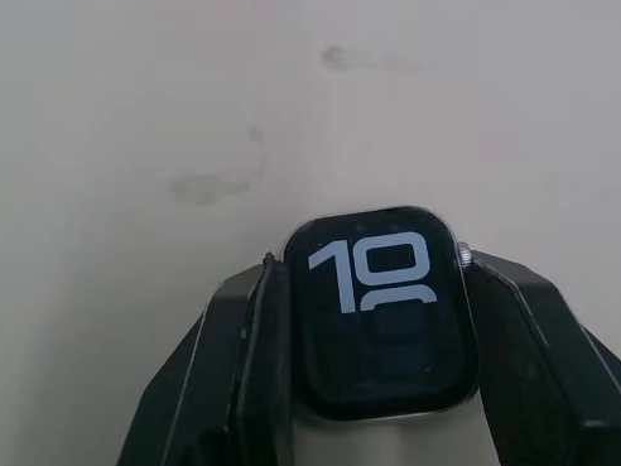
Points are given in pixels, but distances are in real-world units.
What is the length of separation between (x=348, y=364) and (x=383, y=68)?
0.08 m

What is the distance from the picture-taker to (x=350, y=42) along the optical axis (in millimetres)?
129

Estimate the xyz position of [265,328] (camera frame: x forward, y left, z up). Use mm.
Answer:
(73, 7, -14)

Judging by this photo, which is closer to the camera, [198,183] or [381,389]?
[381,389]

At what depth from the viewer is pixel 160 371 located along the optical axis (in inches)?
2.58

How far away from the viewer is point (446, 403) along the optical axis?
0.09 m

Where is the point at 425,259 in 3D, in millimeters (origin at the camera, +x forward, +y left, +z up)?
(93, -22, -5)

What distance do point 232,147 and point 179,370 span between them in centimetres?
6.8

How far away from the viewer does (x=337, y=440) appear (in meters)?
0.10

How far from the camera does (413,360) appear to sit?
0.288 ft

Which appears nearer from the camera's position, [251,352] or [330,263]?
[251,352]

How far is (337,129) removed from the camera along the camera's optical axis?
0.12 metres

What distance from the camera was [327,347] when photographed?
0.297ft

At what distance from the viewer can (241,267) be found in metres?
0.11

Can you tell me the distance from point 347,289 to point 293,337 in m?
0.01

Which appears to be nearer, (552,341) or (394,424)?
(552,341)

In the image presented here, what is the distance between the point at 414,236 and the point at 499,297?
0.02m

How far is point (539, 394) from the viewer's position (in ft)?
0.21

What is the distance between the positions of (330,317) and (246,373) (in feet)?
0.10

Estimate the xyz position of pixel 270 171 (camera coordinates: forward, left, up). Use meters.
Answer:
(0.119, 0.010, 0.015)
